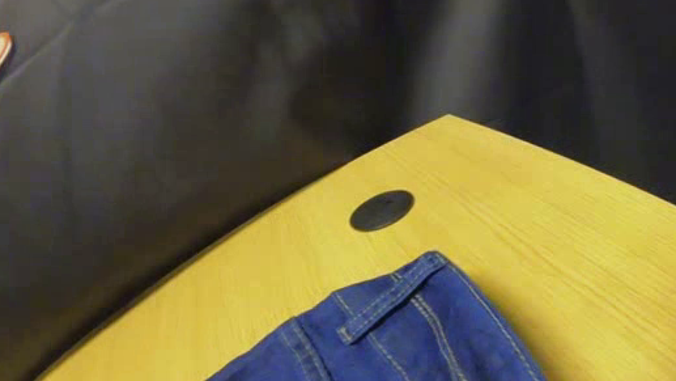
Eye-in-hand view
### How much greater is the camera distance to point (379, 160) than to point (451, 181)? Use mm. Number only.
103

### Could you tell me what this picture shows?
A piece of blue denim clothing lies on a light wooden table with a round black disc set near its corner, against a dark backdrop.

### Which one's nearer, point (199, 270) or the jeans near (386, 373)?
jeans near (386, 373)

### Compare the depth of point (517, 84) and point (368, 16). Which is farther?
point (517, 84)

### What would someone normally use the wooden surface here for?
It is normally used for putting things on or working at.

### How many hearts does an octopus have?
Three hearts

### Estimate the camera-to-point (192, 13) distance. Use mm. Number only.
352

